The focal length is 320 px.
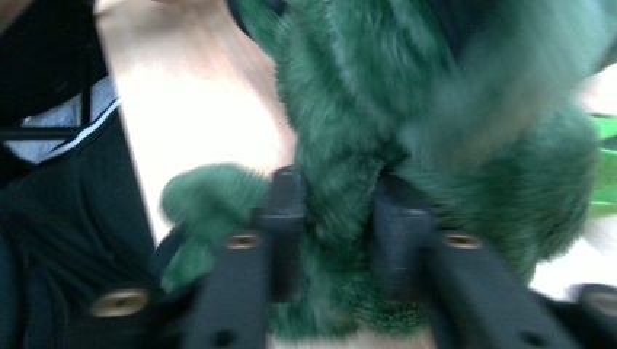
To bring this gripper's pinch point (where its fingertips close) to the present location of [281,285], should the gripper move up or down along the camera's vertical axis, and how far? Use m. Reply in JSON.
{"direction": "down", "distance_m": 0.022}

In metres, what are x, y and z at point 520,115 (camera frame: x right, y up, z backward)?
(0.049, 0.014, -0.073)

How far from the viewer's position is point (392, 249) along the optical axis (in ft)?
0.257

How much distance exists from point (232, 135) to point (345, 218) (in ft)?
0.337

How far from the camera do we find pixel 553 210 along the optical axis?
0.282 ft

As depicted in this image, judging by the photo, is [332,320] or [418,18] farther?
[332,320]

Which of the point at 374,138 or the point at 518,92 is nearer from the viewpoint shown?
the point at 518,92

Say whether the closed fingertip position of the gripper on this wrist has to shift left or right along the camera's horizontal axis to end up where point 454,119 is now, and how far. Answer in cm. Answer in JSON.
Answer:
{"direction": "right", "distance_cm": 2.8}

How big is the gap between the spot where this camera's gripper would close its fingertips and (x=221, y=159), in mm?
80

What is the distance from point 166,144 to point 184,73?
0.183 feet

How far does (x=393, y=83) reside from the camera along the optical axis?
0.275 feet

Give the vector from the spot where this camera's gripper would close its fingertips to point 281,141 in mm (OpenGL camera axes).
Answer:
(-22, 23, -51)

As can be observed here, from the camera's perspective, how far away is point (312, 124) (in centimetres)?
9.3

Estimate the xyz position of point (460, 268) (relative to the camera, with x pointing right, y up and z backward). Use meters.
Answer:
(0.030, -0.019, -0.063)

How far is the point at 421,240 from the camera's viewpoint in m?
0.077

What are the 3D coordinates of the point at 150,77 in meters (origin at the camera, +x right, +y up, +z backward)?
(-0.109, 0.067, -0.217)

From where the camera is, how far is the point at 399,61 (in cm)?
8.1

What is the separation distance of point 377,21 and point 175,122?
0.149 m

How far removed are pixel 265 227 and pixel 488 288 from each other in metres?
0.048

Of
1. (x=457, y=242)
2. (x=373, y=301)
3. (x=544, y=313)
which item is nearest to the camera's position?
(x=544, y=313)

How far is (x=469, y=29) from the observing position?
72mm

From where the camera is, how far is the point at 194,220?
0.110m

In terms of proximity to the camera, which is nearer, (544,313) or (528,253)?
(544,313)

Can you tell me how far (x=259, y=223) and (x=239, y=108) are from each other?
118mm

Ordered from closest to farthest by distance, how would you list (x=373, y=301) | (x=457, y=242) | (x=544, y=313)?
1. (x=544, y=313)
2. (x=457, y=242)
3. (x=373, y=301)

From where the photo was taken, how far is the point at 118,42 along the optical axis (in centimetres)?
24.6

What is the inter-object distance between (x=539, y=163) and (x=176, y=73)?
0.682ft
